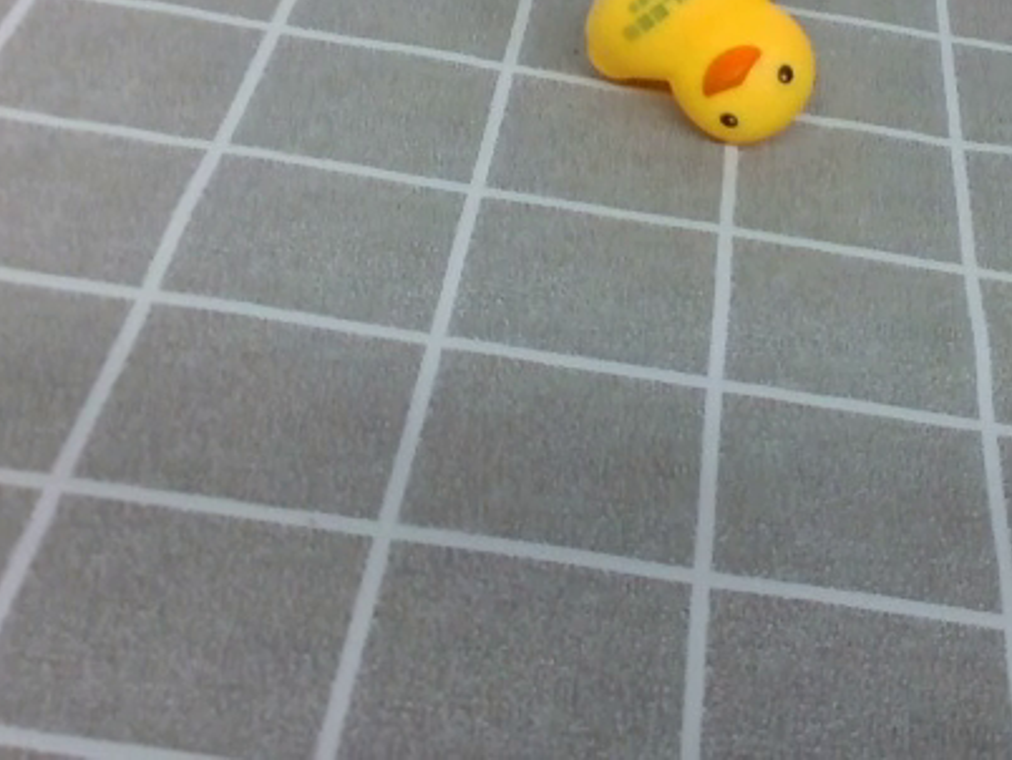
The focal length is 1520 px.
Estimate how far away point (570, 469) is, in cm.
24.2
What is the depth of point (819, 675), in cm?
22.1
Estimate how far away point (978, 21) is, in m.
0.36
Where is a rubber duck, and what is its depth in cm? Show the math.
Location: (703, 21)
Edges: (591, 59), (781, 9)
Size in pixels = √((781 - 591)² + (59 - 9)²) = 196 px
Actual size ≈ 4.0 cm
Depth = focal length · actual size / size in pixels = 1520 · 4.0 / 196 = 31.0 cm
